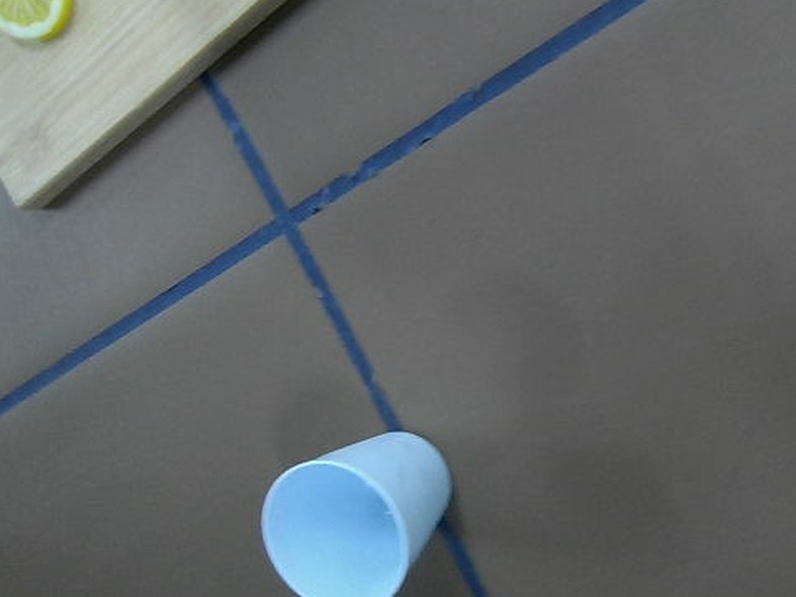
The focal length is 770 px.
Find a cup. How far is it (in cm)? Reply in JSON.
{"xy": [348, 516], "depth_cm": 42.5}
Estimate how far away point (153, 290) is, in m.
0.47
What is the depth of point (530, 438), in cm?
41.4
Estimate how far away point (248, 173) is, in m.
0.44
